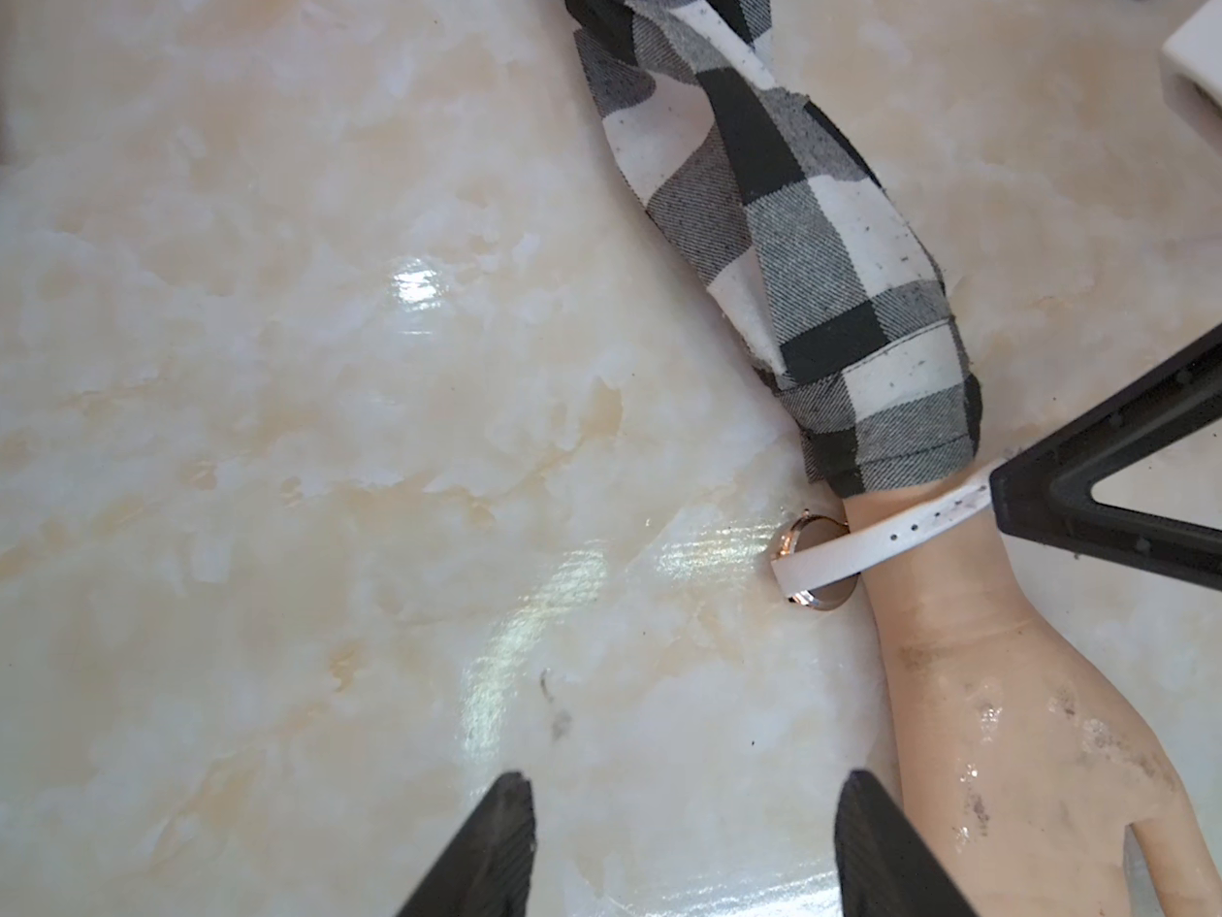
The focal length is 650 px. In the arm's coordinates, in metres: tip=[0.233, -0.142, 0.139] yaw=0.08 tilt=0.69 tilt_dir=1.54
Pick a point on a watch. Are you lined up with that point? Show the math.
Watch: pixel (863, 544)
Spot straight below the gripper: (660, 681)
Gap right in the picture ~ 0.056 m
Gap up in the picture ~ 0.040 m
Picture right, in the arm's axes = (cos(yaw), sin(yaw)) = (cos(0.08), sin(0.08)) = (0.997, 0.080)
Picture up, in the arm's axes = (-sin(yaw), cos(yaw)) = (-0.080, 0.997)
Move = gap right * picture right + gap up * picture up = 0.056 * (0.997, 0.080) + 0.040 * (-0.080, 0.997) = (0.053, 0.044) m
Target = tip + move = (0.233, -0.142) + (0.053, 0.044) = (0.286, -0.098) m
Distance to move = sqrt(0.053**2 + 0.044**2) = 0.069 m
Lined up (within 0.02 m)? 0.069 >= 0.02, so no
